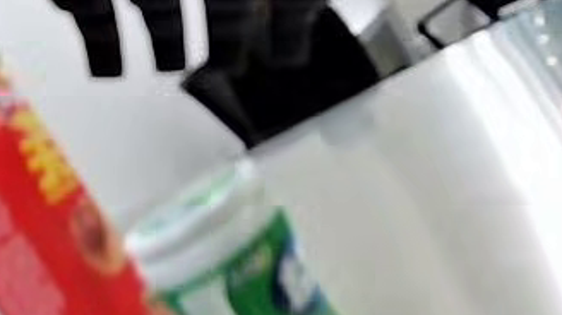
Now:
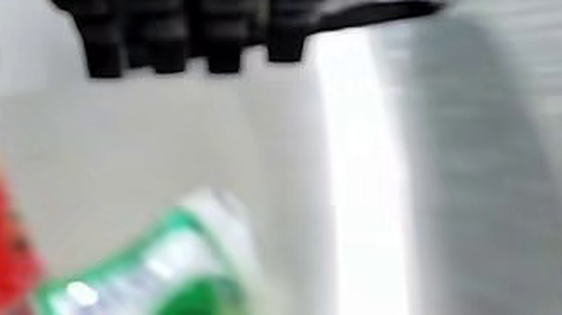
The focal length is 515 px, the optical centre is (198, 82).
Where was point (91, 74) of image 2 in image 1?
on the gripper
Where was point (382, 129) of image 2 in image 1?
out of view
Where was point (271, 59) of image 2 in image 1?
on the gripper
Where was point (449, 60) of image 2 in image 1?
out of view
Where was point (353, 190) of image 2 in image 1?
out of view
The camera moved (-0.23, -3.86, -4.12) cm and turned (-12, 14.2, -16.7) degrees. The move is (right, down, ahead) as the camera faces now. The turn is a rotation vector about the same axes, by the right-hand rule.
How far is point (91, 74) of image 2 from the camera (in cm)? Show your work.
Match in image 1: it moves with the camera, so can't triangulate
Depth by eye ~ 11.9 cm
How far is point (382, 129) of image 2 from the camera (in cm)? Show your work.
Match in image 1: out of view, so can't triangulate
Depth by eye ~ 32.3 cm
